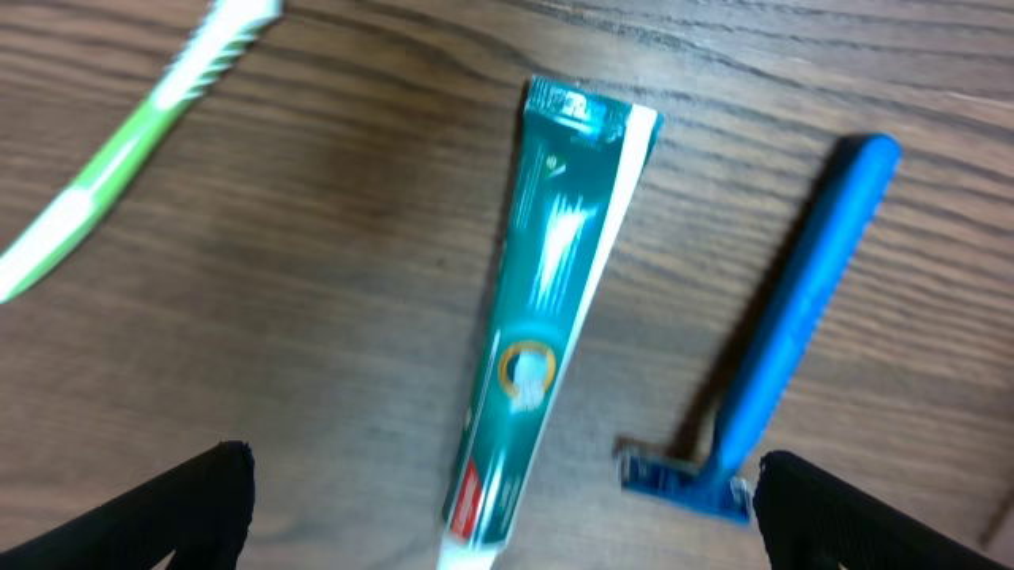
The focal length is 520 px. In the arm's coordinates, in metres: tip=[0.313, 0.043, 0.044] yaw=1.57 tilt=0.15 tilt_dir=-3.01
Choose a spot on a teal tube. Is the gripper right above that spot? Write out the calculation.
Teal tube: at (590, 133)
Spot straight below the gripper: (508, 373)
Offset right in the picture ≈ 0.019 m
Offset up in the picture ≈ 0.059 m
Picture right, in the arm's axes = (cos(yaw), sin(yaw)) = (cos(1.57), sin(1.57)) = (0.001, 1.000)
Picture up, in the arm's axes = (-sin(yaw), cos(yaw)) = (-1.000, 0.001)
Move = offset right × picture right + offset up × picture up = 0.019 × (0.001, 1.000) + 0.059 × (-1.000, 0.001) = (-0.059, 0.019) m
Goal = tip + move = (0.313, 0.043) + (-0.059, 0.019) = (0.254, 0.062) m
Distance to move = √((-0.059)² + 0.019²) = 0.062 m
Lined up (within 0.02 m)? 0.062 ≥ 0.02, so no
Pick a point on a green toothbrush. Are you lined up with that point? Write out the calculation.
Green toothbrush: at (26, 255)
Spot straight below the gripper: (508, 373)
Offset right in the picture ≈ -0.133 m
Offset up in the picture ≈ 0.026 m
Picture right, in the arm's axes = (cos(yaw), sin(yaw)) = (cos(1.57), sin(1.57)) = (0.001, 1.000)
Picture up, in the arm's axes = (-sin(yaw), cos(yaw)) = (-1.000, 0.001)
Move = offset right × picture right + offset up × picture up = -0.133 × (0.001, 1.000) + 0.026 × (-1.000, 0.001) = (-0.026, -0.133) m
Goal = tip + move = (0.313, 0.043) + (-0.026, -0.133) = (0.287, -0.090) m
Distance to move = √((-0.026)² + (-0.133)²) = 0.136 m
Lined up (within 0.02 m)? 0.136 ≥ 0.02, so no
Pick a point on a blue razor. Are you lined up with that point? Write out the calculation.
Blue razor: at (705, 490)
Spot straight below the gripper: (508, 373)
Offset right in the picture ≈ 0.057 m
Offset up in the picture ≈ -0.039 m
Picture right, in the arm's axes = (cos(yaw), sin(yaw)) = (cos(1.57), sin(1.57)) = (0.001, 1.000)
Picture up, in the arm's axes = (-sin(yaw), cos(yaw)) = (-1.000, 0.001)
Move = offset right × picture right + offset up × picture up = 0.057 × (0.001, 1.000) + (-0.039) × (-1.000, 0.001) = (0.039, 0.057) m
Goal = tip + move = (0.313, 0.043) + (0.039, 0.057) = (0.352, 0.100) m
Distance to move = √(0.039² + 0.057²) = 0.069 m
Lined up (within 0.02 m)? 0.069 ≥ 0.02, so no
